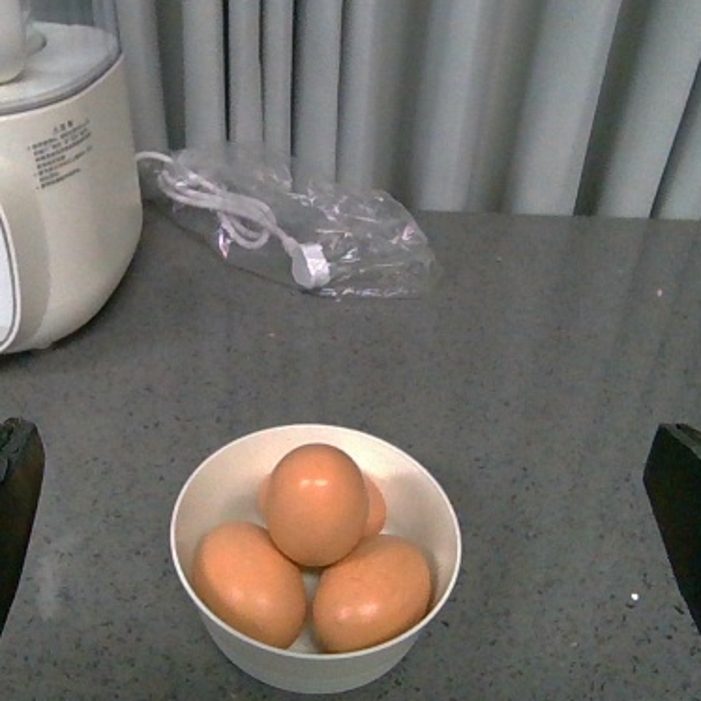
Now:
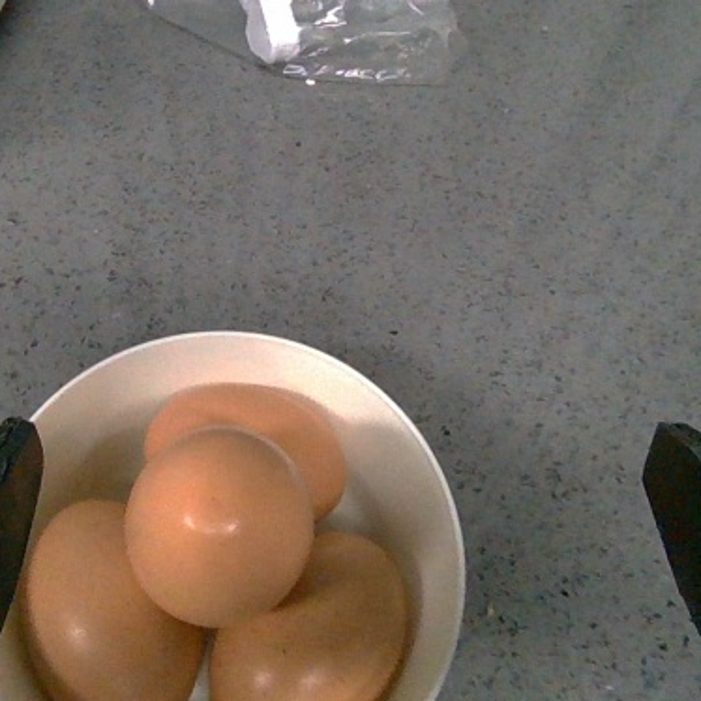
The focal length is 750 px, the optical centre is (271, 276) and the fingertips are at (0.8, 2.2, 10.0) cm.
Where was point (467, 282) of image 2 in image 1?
[457, 414]
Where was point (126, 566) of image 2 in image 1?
[260, 543]
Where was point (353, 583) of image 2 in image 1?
[395, 549]
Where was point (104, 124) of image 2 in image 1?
[201, 331]
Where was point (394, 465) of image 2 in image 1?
[416, 498]
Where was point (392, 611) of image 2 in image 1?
[420, 566]
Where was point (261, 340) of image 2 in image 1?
[328, 429]
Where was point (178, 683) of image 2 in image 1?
[294, 607]
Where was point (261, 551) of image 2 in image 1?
[342, 502]
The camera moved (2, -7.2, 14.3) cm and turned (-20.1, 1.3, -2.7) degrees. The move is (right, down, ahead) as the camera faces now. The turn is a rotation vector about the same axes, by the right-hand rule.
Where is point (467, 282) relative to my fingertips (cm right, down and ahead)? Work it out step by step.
Same point in image 1: (457, 414)
Lens distortion: small
Corrected for the turn = (457, 414) rotated by (20.1, -1.3, 2.7) degrees = (438, 156)
Disparity in y = 156 − 282 = -126 px
Pixels from centre = 156 − 276 = -120 px
Depth = (focal length × move down − pixels from centre × move ahead) / disparity = (750 × (-7.2) − (-120) × 14.3) / (-126) = (-5400 − (-1716)) / (-126) = -3684 / (-126) = 29.2 cm
Right of the camera = (x − centre x) × depth / focal length = (467 − 271) × 29.2 / 750 = 7.6 cm
Down from the camera = (y − centre y) × depth / focal length = (282 − 276) × 29.2 / 750 = 0.2 cm
Offset = (right, down, depth) − fingertips = (7.6, 0.2, 29.2) − (0.8, 2.2, 10.0) = (6.8, -2.0, 19.2) cm
If I closed now, would that point be between the fingertips? no
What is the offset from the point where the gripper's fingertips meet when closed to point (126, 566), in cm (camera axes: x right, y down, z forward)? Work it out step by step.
Same point in image 1: (260, 543)
Lens distortion: small
Corrected for the turn = (260, 543) rotated by (20.1, -1.3, 2.7) degrees = (238, 268)
Disparity in y = 268 − 566 = -298 px
Pixels from centre = 268 − 276 = -8 px
Depth = (focal length × move down − pixels from centre × move ahead) / disparity = (750 × (-7.2) − (-8) × 14.3) / (-298) = (-5400 − (-114.4)) / (-298) = -5285.6 / (-298) = 17.7 cm
Right of the camera = (x − centre x) × depth / focal length = (126 − 271) × 17.7 / 750 = -3.4 cm
Down from the camera = (y − centre y) × depth / focal length = (566 − 276) × 17.7 / 750 = 6.8 cm
Offset = (right, down, depth) − fingertips = (-3.4, 6.8, 17.7) − (0.8, 2.2, 10.0) = (-4.2, 4.6, 7.7) cm
If I closed now, would that point be between the fingertips? no
